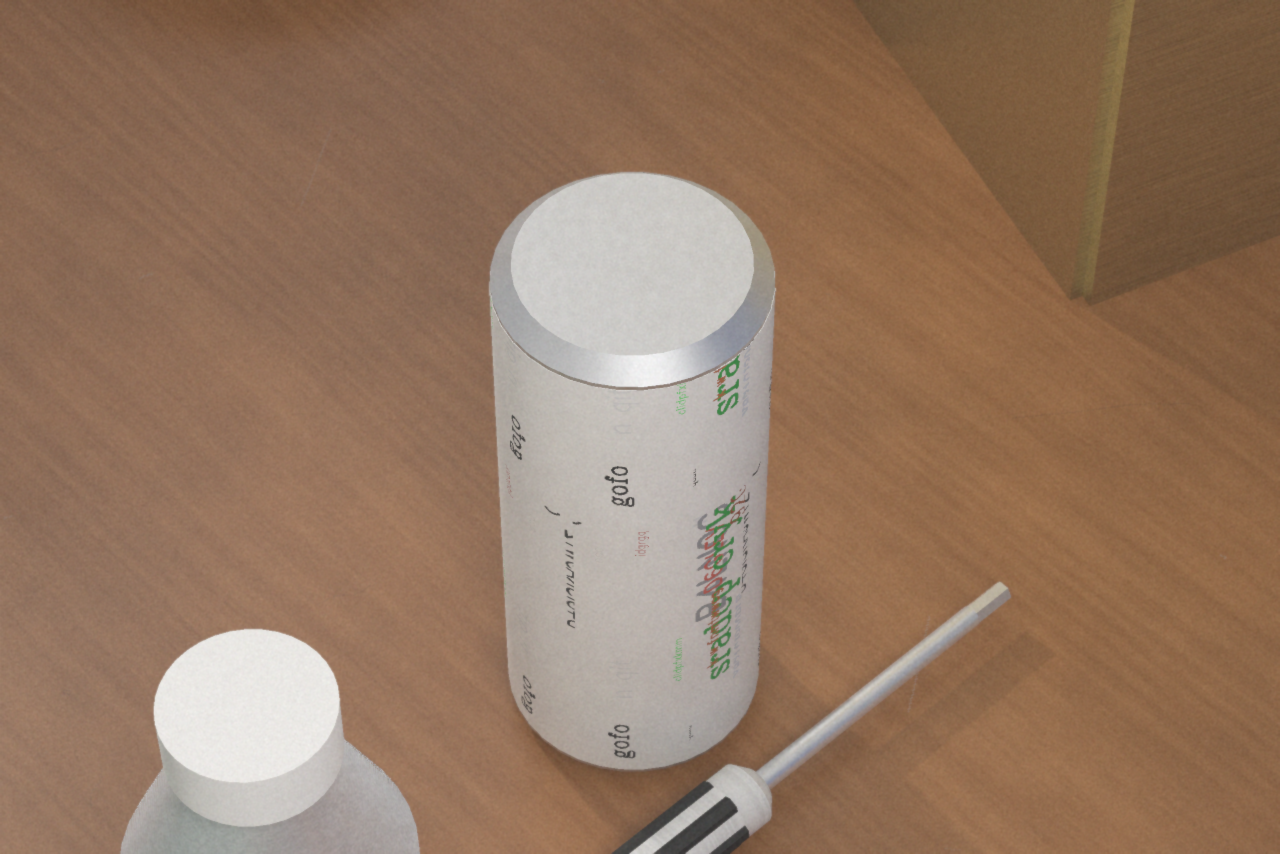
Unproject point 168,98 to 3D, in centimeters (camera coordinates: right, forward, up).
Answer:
(-11.5, 88.4, 8.0)

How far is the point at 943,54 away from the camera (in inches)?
33.96

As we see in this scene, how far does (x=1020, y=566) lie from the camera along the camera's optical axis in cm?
79.5

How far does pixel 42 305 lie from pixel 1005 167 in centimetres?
22.6

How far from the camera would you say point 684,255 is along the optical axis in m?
0.67

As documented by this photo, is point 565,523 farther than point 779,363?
No

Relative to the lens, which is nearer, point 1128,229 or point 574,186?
point 574,186

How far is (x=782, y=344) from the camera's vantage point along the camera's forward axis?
2.739 ft

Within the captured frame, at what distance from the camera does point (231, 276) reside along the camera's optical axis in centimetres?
84.8

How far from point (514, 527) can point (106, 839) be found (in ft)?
0.37

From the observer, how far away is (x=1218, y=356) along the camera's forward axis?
83.3 cm

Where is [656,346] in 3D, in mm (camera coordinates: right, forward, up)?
(3, 659, 15)

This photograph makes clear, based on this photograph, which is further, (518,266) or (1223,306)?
(1223,306)

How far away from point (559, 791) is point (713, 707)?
0.04m

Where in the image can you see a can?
(632, 464)

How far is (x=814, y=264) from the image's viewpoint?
33.48 inches

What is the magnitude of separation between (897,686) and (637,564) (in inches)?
3.52

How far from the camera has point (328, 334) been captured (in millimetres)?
837
